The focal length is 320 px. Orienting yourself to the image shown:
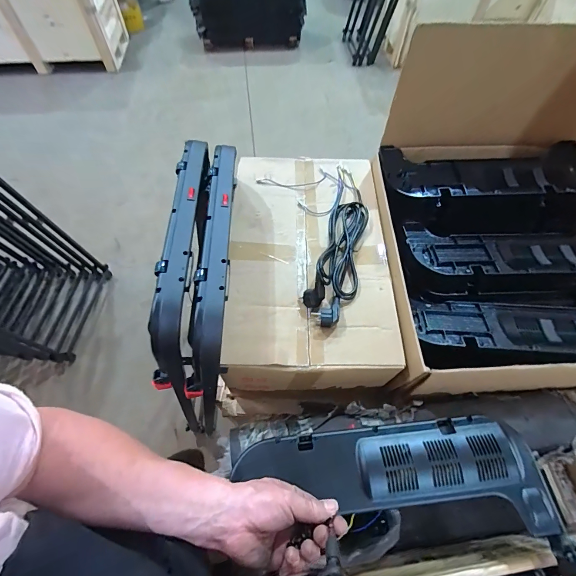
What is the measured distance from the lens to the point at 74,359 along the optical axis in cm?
149.9

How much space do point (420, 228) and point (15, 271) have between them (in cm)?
196.9

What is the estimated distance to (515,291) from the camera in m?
0.69

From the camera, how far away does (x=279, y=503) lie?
381 millimetres

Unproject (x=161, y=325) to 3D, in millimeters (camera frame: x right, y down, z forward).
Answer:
(-201, 60, 508)

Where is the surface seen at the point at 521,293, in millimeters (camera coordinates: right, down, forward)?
(503, 12, 692)

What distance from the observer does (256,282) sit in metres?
0.65

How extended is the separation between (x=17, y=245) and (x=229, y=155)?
58.52 inches

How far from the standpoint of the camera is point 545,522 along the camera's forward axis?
479 millimetres

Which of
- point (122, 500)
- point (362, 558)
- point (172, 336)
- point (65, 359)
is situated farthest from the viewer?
point (65, 359)

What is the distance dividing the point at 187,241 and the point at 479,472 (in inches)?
23.25

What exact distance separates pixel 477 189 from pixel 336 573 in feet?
2.44

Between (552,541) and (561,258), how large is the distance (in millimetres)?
547

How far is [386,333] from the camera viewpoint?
1.980 ft

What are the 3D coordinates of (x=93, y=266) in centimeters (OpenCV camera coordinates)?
(-101.1, -10.9, 165.9)

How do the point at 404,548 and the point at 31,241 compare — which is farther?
the point at 31,241

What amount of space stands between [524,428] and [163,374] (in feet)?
2.15

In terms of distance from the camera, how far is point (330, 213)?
0.74 m

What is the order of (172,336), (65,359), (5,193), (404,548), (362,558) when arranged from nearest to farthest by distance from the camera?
(172,336) < (362,558) < (404,548) < (5,193) < (65,359)

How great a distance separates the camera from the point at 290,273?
26.11 inches

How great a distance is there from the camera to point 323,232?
712mm

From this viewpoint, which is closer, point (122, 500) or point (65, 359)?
point (122, 500)
